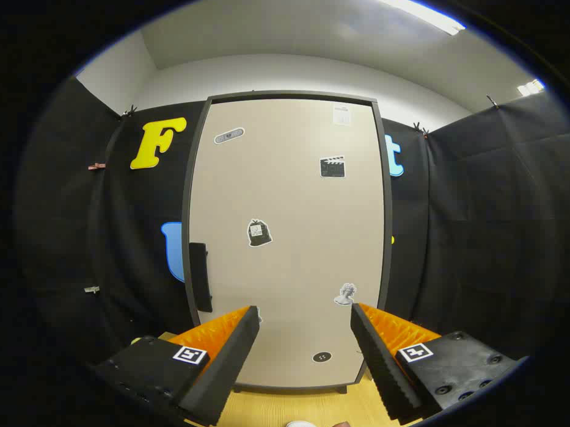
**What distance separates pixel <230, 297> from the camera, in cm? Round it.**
Roughly 33 cm

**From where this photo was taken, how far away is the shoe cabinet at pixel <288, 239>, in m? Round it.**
Roughly 0.33 m

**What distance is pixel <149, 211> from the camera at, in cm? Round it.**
Roughly 71 cm

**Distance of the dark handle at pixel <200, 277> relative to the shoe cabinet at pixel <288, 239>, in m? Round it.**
Roughly 0.18 m

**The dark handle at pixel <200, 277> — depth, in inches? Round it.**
Roughly 13 in

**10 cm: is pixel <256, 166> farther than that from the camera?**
Yes

